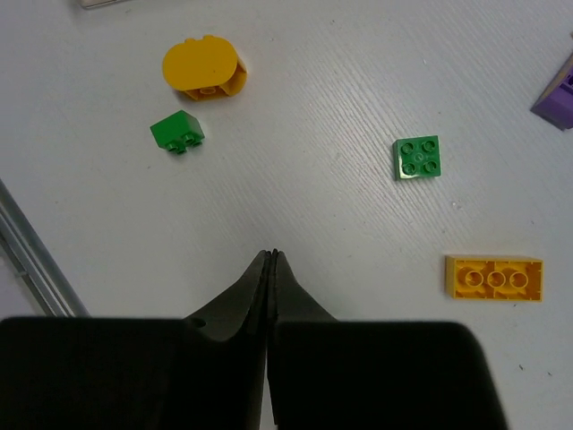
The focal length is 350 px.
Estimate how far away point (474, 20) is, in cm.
28.0
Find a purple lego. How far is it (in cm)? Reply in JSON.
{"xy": [553, 107], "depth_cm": 26.2}
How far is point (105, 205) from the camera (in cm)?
33.0
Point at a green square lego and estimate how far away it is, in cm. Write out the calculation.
Location: (416, 154)
Endpoints: (394, 159), (439, 155)
Span in pixels = sqrt((439 - 394)^2 + (159 - 155)^2) = 45 px
True span ≈ 3.3 cm
Depth = focal length * true span / span in pixels = 350 * 3.3 / 45 = 25.7 cm
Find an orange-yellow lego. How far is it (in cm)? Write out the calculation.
Location: (474, 277)
Endpoints: (493, 300), (494, 257)
Span in pixels = sqrt((494 - 493)^2 + (300 - 257)^2) = 43 px
True span ≈ 3.3 cm
Depth = focal length * true span / span in pixels = 350 * 3.3 / 43 = 26.9 cm
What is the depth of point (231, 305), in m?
0.088
